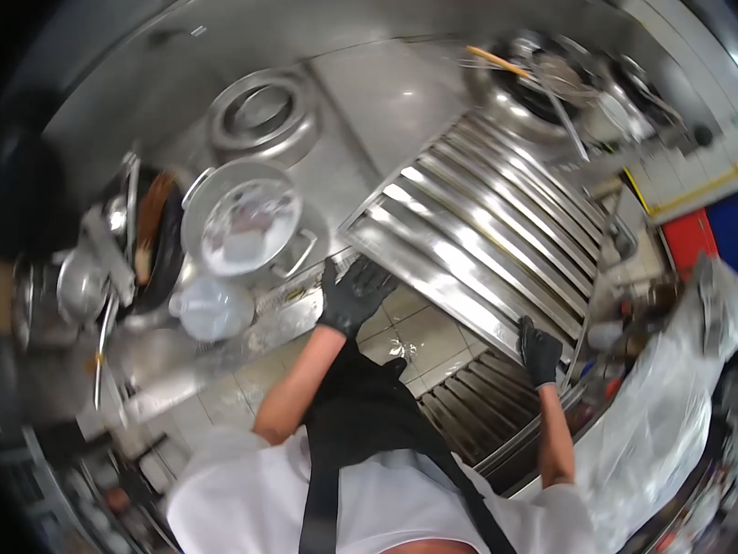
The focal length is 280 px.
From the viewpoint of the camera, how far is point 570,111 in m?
0.761

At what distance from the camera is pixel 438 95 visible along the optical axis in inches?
34.37

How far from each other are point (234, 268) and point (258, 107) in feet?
1.784

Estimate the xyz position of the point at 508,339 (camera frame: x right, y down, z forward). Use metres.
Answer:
(0.296, 0.132, 0.543)

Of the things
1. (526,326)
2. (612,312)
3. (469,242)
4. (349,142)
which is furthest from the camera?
(612,312)

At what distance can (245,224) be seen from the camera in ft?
1.933

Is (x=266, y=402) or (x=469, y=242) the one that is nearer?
(x=266, y=402)

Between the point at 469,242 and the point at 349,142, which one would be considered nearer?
the point at 469,242

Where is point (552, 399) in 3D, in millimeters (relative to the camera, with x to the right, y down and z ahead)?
(356, 240, 432)

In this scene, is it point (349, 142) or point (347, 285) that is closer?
point (347, 285)

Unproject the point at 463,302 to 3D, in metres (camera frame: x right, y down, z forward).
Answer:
(0.192, 0.051, 0.555)

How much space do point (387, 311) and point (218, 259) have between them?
1.022 metres

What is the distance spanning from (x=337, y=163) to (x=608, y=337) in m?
1.607

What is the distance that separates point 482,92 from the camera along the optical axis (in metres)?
0.836

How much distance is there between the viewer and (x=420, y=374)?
148.4 cm

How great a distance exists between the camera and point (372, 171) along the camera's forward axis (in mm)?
788

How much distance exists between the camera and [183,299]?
0.468 m

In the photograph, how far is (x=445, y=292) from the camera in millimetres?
556

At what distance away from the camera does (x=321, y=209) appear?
30.62 inches

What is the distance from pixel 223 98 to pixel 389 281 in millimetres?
785

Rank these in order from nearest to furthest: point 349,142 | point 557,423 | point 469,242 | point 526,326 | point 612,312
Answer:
point 557,423 < point 526,326 < point 469,242 < point 349,142 < point 612,312

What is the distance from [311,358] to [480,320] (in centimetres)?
34.1

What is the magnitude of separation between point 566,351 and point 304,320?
2.147 feet
